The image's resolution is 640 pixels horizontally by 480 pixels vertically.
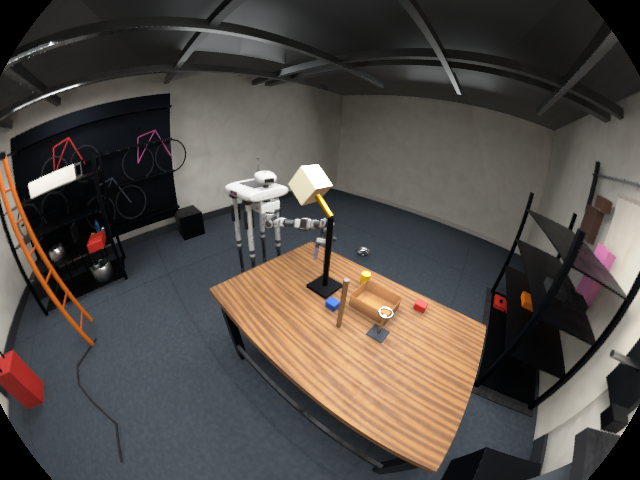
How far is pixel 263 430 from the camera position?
3.679 feet

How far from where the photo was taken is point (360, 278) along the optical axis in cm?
152.3

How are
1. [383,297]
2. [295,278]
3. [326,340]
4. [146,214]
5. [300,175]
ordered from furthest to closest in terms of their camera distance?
[146,214], [295,278], [383,297], [300,175], [326,340]

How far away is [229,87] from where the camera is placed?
3.533 meters

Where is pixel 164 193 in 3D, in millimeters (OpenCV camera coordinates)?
(-2931, -877, 3289)

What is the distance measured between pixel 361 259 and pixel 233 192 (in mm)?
2240

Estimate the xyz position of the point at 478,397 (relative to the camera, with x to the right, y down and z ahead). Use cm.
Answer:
(147.3, 146.4, 124.3)

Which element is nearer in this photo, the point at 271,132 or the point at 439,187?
the point at 271,132

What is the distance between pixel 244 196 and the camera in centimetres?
164.1

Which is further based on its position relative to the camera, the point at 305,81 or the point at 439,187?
the point at 439,187

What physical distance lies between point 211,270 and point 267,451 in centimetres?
243.2

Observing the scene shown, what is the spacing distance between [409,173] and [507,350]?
17.852 ft

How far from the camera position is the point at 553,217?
2.391m

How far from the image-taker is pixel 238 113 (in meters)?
3.982

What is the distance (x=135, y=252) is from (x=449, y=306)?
517.6 cm

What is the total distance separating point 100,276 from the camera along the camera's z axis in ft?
6.646

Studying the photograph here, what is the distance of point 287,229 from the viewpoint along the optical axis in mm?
4147

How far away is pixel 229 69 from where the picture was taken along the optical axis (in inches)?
103.65

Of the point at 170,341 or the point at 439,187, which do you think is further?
the point at 439,187

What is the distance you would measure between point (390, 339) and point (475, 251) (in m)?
4.026

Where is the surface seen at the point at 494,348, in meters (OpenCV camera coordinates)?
(1.943, 1.208, 1.641)

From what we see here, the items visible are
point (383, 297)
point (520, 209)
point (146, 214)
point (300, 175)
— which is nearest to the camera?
point (300, 175)

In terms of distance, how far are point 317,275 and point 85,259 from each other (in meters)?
4.511
